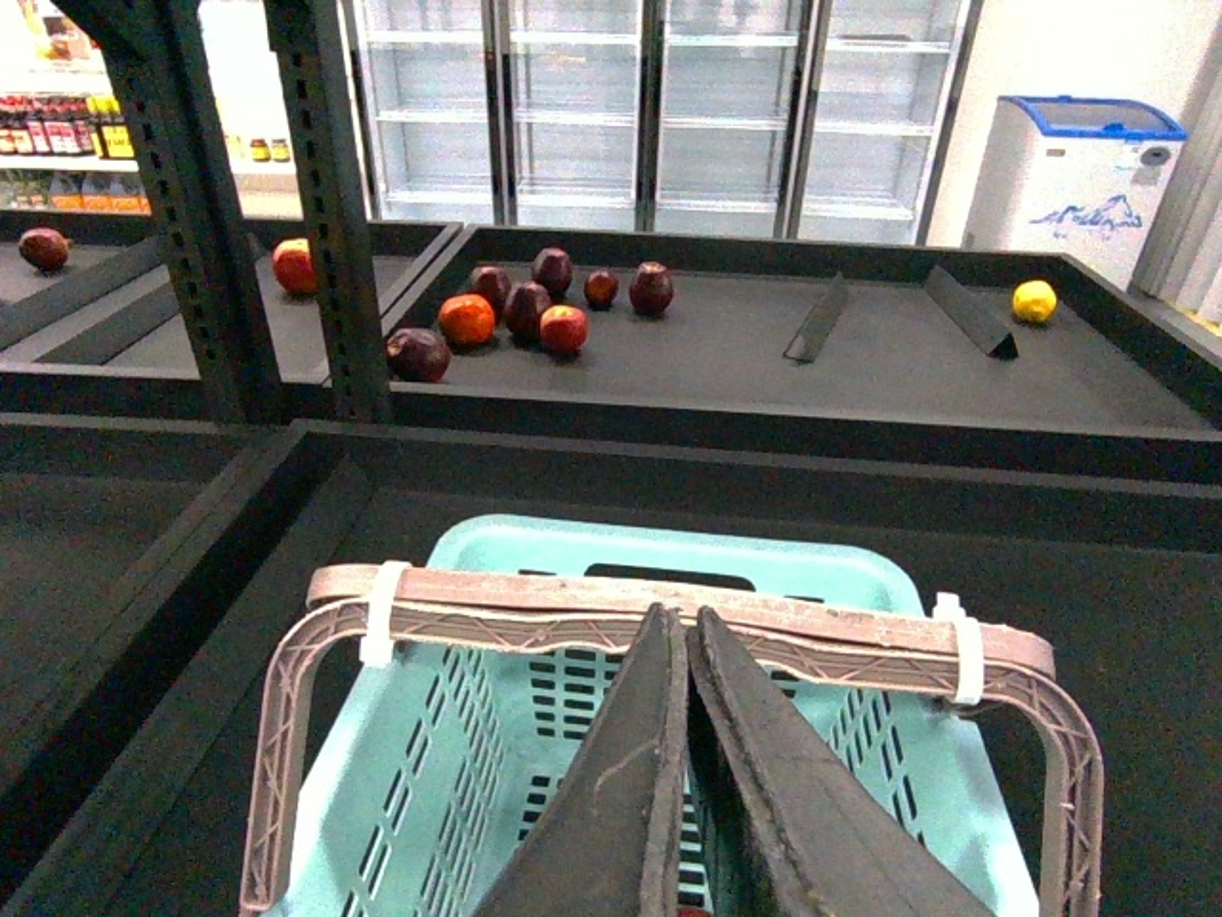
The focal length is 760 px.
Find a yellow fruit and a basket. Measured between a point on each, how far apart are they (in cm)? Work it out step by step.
Yellow fruit: at (1033, 298), depth ~ 123.7 cm
Basket: at (573, 554), depth ~ 46.7 cm
Difference in the image plane ~ 78.8 cm
Depth difference = 123.7 - 46.7 = 77.0 cm
Total distance = sqrt(difference in the image plane**2 + depth difference**2) = sqrt(78.8**2 + 77.0**2) = 110.2 cm
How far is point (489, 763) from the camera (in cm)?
47.8
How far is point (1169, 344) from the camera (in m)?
1.070
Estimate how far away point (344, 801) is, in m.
0.293
